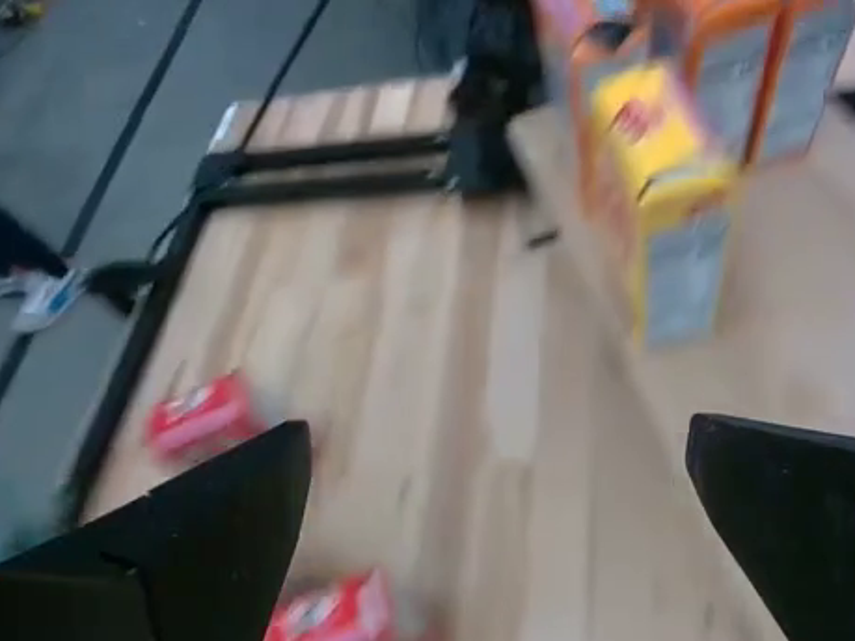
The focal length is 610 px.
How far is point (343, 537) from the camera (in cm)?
48.4
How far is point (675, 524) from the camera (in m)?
0.43
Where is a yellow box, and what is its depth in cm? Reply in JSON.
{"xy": [665, 170], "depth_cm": 24.8}
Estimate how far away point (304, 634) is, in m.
0.33
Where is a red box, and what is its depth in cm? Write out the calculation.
Position in the image: (205, 420)
Opposite edges: (149, 444), (251, 402)
Span in pixels = √((251 − 149)² + (444 − 402)²) = 110 px
True span ≈ 7.7 cm
Depth = focal length × true span ÷ span in pixels = 610 × 7.7 ÷ 110 = 42.7 cm
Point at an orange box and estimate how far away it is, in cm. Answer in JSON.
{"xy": [794, 118], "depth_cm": 34.4}
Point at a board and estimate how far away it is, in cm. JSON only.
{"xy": [412, 334], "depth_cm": 57.8}
